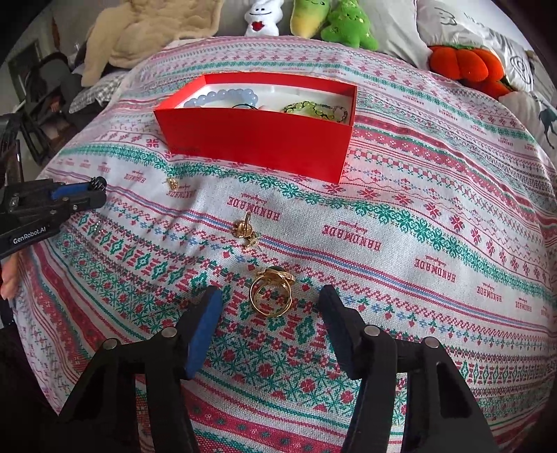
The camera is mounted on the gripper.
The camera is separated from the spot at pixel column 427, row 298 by 12.3 centimetres.
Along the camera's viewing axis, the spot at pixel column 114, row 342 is 6.2 centimetres out.
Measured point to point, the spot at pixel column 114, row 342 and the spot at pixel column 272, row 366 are 8.0 centimetres apart.
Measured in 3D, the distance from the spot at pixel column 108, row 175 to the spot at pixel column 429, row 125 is 46.3 centimetres.
